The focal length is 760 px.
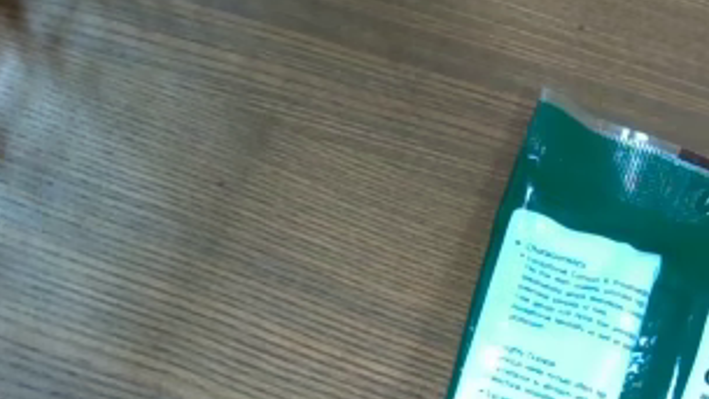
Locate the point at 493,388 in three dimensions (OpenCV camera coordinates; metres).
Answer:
(0.042, 0.057, 0.227)

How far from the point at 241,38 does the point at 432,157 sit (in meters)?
0.078

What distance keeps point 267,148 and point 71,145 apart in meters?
0.063

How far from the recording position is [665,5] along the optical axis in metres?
0.278

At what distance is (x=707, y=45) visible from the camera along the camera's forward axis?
0.276 metres

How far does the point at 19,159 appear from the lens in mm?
254

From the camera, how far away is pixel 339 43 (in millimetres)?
268

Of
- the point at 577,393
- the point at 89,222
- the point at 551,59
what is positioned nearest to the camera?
the point at 577,393

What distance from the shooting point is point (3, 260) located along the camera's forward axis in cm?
24.6

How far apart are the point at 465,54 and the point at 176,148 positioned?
10.5cm

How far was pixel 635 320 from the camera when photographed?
0.234 metres

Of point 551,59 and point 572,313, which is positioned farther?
point 551,59

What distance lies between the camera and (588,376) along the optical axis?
22.9cm

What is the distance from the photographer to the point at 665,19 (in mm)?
277

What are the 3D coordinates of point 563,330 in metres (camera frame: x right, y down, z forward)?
(0.066, 0.041, 0.232)

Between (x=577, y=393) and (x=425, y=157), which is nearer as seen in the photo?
(x=577, y=393)

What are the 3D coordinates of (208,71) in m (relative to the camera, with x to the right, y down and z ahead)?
(-0.049, -0.044, 0.264)

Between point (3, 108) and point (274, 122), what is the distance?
3.45 inches

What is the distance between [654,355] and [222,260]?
14.1cm

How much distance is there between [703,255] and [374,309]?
11.1 centimetres

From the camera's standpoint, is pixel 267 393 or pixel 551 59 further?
pixel 551 59

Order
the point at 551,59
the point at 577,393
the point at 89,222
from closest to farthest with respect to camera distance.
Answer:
the point at 577,393 → the point at 89,222 → the point at 551,59

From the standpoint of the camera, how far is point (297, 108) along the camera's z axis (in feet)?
0.860
